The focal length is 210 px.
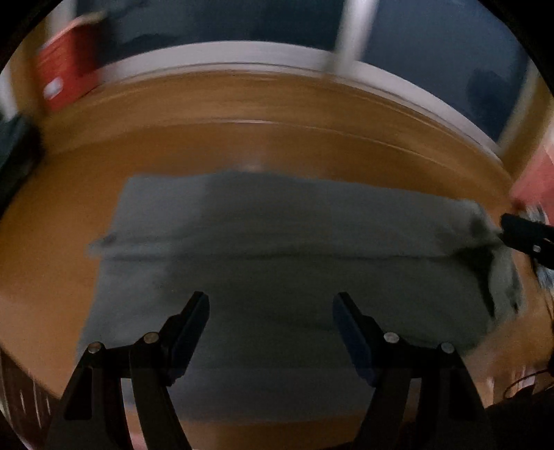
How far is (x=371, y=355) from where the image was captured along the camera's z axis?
68mm

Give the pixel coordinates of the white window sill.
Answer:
(242, 55)

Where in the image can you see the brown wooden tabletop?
(277, 149)
